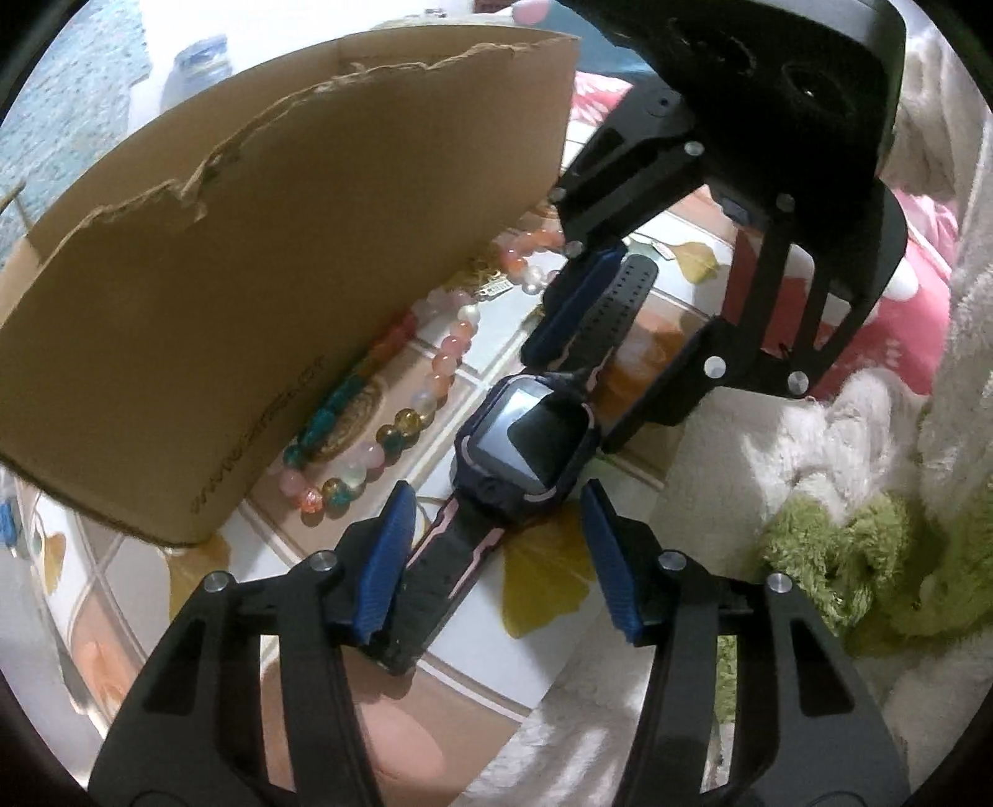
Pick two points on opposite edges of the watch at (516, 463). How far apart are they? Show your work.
Real span ≈ 4.0 cm
Edges: (465, 423), (562, 500)
Span in the image = √((562 − 465)² + (500 − 423)²) = 124 px
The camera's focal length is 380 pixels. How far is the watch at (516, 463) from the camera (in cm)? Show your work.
Distance = focal length × real span / span in the image = 380 × 4.0 / 124 = 12.3 cm
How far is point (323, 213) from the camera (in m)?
0.090
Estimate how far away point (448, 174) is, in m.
0.127
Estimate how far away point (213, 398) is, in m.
0.087
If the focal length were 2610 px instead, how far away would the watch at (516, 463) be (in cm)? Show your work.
Distance = focal length × real span / span in the image = 2610 × 4.0 / 124 = 84.2 cm
